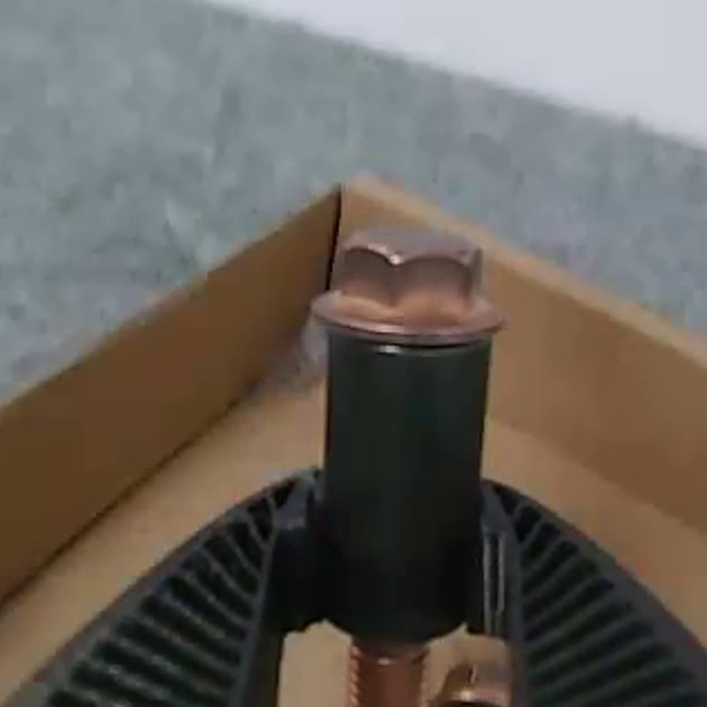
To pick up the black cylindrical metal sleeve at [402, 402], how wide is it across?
18 millimeters
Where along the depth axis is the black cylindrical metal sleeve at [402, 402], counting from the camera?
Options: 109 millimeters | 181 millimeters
109 millimeters
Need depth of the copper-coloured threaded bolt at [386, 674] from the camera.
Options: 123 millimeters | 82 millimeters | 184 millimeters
123 millimeters
